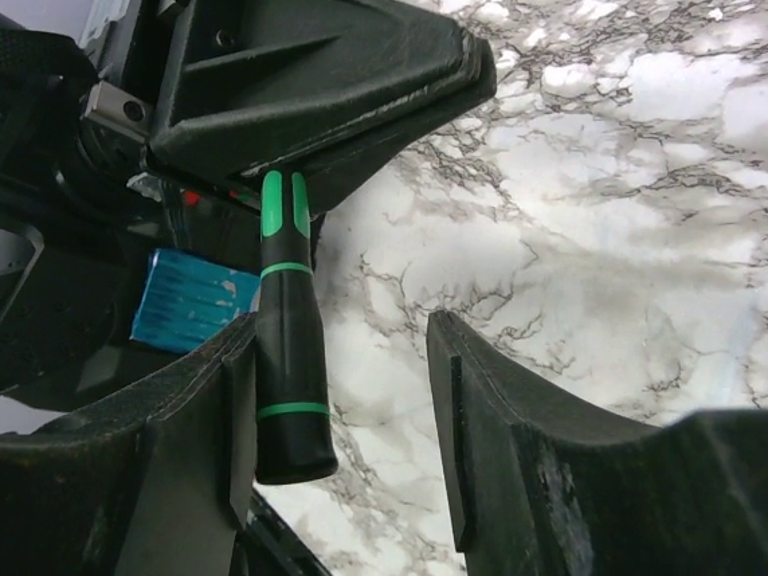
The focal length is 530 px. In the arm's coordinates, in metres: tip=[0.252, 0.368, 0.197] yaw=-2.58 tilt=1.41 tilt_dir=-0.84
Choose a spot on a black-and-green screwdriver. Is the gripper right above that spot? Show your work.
Black-and-green screwdriver: at (294, 438)
Spot straight below the gripper: (349, 326)
Error right in the picture ≈ 0.013 m, ignoring height (the point only appears left of the landing spot because of the viewpoint)
Error up in the picture ≈ -0.034 m
Picture right, in the arm's axes = (cos(yaw), sin(yaw)) = (cos(-2.58), sin(-2.58)) = (-0.846, -0.533)
Picture up, in the arm's axes = (-sin(yaw), cos(yaw)) = (0.533, -0.846)
Move = error right × picture right + error up × picture up = 0.013 × (-0.846, -0.533) + (-0.034) × (0.533, -0.846) = (-0.029, 0.022) m
Target = tip + move = (0.252, 0.368) + (-0.029, 0.022) = (0.223, 0.390) m
Distance to move = √((-0.029)² + 0.022²) = 0.036 m
Lined up (within 0.02 m)? 0.036 ≥ 0.02, so no
